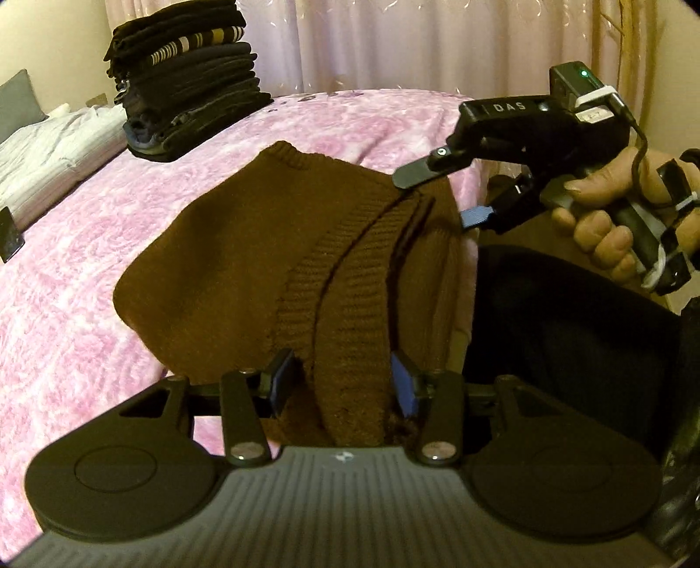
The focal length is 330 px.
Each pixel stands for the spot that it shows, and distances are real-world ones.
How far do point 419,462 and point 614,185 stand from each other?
0.25 m

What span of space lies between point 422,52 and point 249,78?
748mm

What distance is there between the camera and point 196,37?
534 mm

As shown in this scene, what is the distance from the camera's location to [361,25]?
1.01 meters

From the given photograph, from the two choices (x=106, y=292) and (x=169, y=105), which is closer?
(x=106, y=292)

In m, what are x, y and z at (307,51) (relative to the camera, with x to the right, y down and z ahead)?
(-0.150, -0.966, 1.097)

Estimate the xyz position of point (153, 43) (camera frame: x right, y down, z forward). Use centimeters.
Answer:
(-40.6, -51.8, 46.4)

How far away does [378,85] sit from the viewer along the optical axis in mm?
1188

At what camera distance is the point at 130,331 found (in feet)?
0.84

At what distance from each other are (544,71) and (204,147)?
3.966 ft

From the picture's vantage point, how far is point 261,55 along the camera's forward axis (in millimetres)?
1193

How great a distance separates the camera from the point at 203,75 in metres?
0.59

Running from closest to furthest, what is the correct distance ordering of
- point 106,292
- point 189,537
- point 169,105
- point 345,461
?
point 189,537
point 345,461
point 106,292
point 169,105

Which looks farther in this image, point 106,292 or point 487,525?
point 106,292

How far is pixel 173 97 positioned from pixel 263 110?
0.23 meters

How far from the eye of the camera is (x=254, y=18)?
3.442 feet

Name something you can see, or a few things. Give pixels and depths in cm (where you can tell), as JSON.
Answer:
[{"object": "dark-clothed leg", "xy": [569, 328]}, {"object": "brown knitted vest", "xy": [228, 245]}, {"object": "pink bedspread", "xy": [88, 219], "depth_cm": 47.2}]

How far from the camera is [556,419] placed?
6.3 cm
